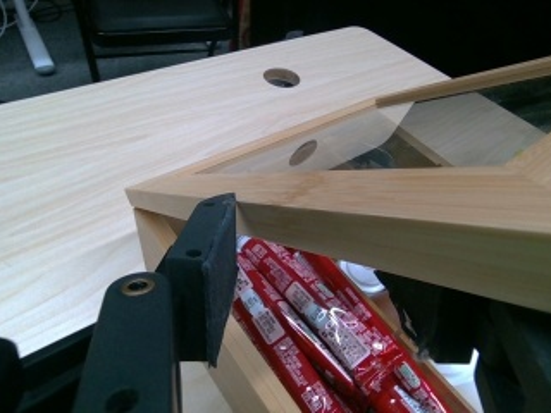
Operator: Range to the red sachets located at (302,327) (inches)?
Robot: 7.6in
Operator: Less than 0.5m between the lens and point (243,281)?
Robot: yes
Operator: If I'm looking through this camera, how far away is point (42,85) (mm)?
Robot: 1431mm
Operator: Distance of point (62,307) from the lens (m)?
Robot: 0.256m
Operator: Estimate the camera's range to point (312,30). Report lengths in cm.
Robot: 157.2cm
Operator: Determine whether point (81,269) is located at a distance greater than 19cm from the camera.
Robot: yes
